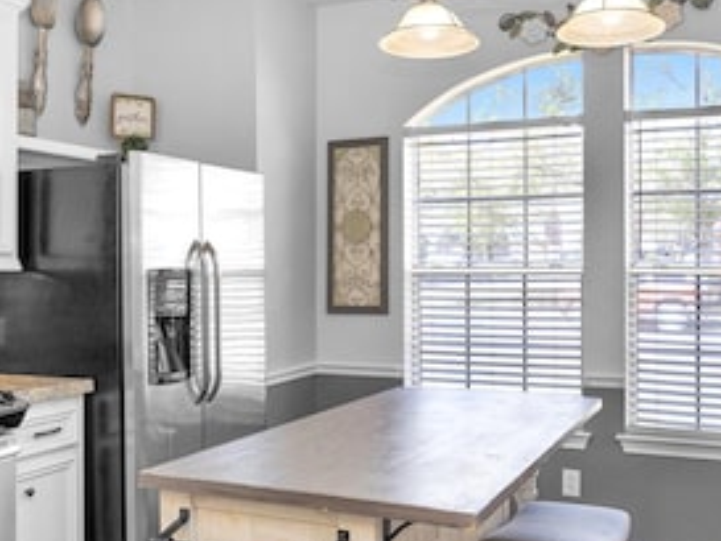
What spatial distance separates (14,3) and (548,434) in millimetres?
2548

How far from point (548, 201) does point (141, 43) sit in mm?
2252

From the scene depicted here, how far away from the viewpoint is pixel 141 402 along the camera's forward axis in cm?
336

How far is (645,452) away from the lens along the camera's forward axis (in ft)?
13.4

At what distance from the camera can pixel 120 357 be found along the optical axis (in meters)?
3.33

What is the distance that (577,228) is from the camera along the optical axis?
4.30 metres

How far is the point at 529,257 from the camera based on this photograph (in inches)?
173

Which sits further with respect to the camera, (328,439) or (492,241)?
(492,241)

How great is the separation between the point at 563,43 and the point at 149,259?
1.73 meters

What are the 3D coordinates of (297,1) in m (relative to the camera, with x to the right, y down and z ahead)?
(-0.34, -1.43, 4.71)

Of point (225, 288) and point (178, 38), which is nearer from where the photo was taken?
point (225, 288)

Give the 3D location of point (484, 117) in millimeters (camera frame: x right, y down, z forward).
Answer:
(637, -782, 4519)

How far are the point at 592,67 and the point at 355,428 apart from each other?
2502mm

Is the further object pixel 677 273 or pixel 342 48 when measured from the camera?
pixel 342 48

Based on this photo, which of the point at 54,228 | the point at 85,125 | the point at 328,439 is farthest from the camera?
the point at 85,125

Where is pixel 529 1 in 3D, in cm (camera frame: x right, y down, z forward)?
(84, -133, 438)

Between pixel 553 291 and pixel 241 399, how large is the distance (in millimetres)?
1622

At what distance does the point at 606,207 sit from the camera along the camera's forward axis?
422 centimetres

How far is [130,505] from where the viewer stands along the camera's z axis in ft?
11.0

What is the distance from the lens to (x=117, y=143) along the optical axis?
4.45 m

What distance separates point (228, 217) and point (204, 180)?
0.22m

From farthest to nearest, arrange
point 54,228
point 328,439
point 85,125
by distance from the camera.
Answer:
point 85,125 > point 54,228 > point 328,439

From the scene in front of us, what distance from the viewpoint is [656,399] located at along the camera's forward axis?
408 cm
